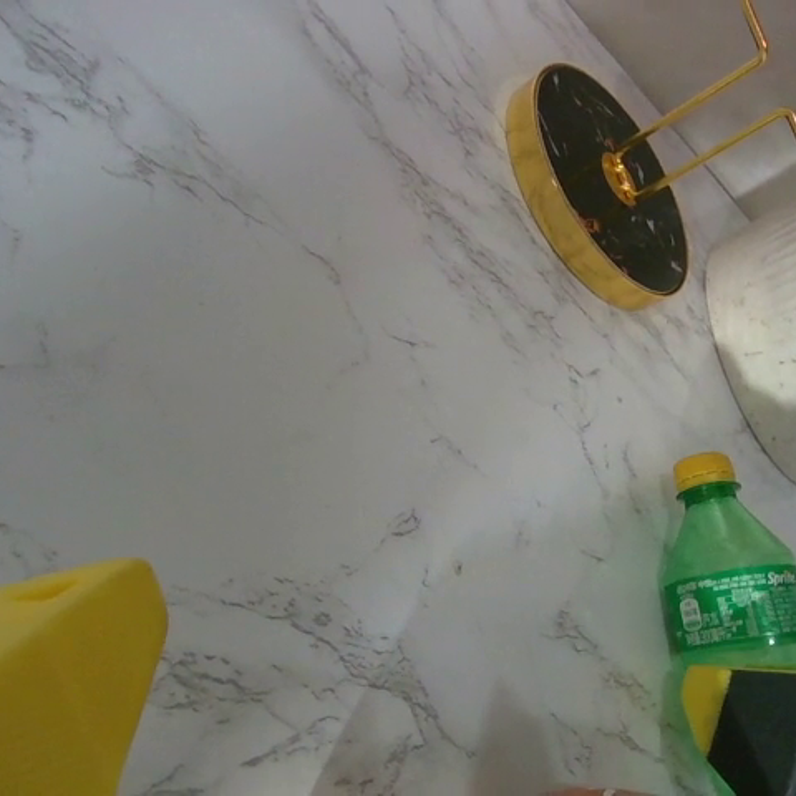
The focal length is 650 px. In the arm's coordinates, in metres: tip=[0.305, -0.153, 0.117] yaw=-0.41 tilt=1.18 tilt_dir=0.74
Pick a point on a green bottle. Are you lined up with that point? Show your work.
Green bottle: at (733, 587)
Spot straight below the gripper: (187, 648)
Offset right in the image ≈ 0.206 m
Offset up in the image ≈ 0.040 m
Image right, in the arm's axes = (cos(yaw), sin(yaw)) = (cos(-0.41), sin(-0.41)) = (0.917, -0.399)
Image up, in the arm's axes = (-sin(yaw), cos(yaw)) = (0.399, 0.917)
Move = offset right × image right + offset up × image up = 0.206 × (0.917, -0.399) + 0.040 × (0.399, 0.917) = (0.205, -0.046) m
Target = tip + move = (0.305, -0.153) + (0.205, -0.046) = (0.510, -0.199) m
Length of the move = √(0.205² + (-0.046)²) = 0.210 m
Lined up (within 0.02 m)? 0.210 ≥ 0.02, so no
